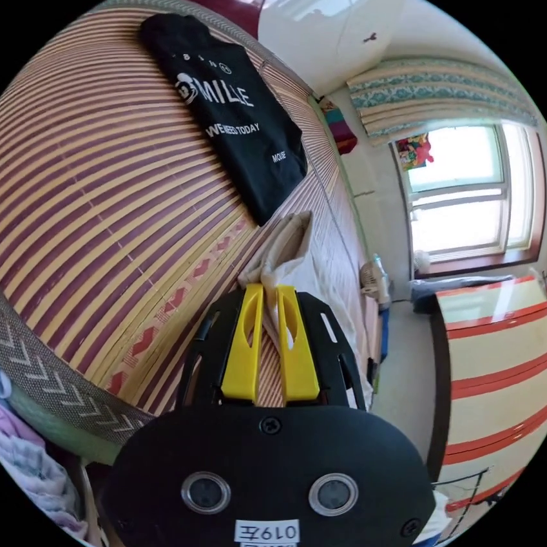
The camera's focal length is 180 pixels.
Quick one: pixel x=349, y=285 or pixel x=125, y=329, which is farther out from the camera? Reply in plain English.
Looks like pixel x=349, y=285.
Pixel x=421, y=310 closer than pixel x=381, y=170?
Nope.
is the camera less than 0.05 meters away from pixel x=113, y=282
Nope.
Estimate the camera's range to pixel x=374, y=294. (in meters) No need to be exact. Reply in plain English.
I'd say 1.14 meters.
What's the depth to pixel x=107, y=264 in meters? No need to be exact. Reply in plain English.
I'd say 0.09 meters.
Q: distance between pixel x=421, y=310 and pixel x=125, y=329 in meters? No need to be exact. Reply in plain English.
Close to 2.59 meters.
